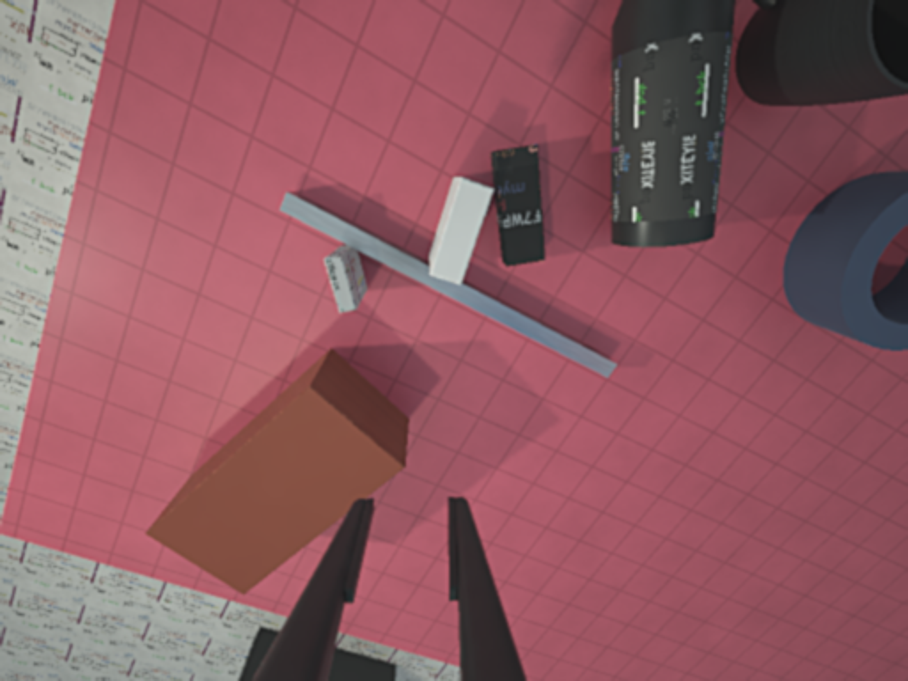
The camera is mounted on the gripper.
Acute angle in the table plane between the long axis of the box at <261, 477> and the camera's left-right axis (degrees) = 41 degrees
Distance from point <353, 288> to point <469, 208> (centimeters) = 8.6 cm
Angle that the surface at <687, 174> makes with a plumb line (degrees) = 86 degrees
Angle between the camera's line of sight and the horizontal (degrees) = 69 degrees
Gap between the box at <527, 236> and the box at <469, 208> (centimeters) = 0.9 cm
